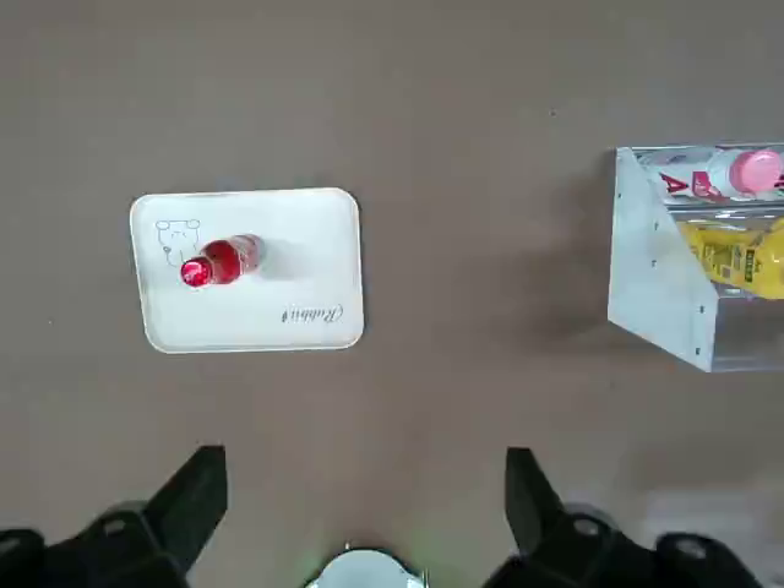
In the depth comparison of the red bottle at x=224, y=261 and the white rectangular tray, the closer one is the red bottle.
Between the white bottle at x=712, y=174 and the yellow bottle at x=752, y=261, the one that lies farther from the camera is the white bottle.
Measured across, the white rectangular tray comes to 22.0 cm.
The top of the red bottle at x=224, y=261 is 18.4 cm above the table.
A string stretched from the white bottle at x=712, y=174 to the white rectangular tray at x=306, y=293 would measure 49.5 cm.
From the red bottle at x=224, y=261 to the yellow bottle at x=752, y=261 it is 51.1 cm.
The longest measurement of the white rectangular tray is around 31.0 cm.
